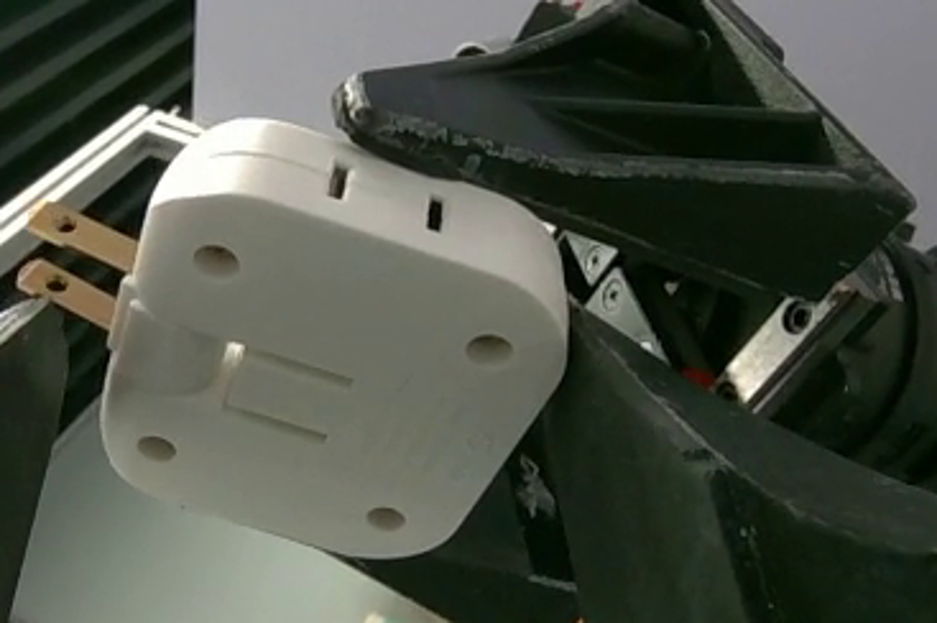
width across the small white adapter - 2.2 in
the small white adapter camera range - 4.9 in
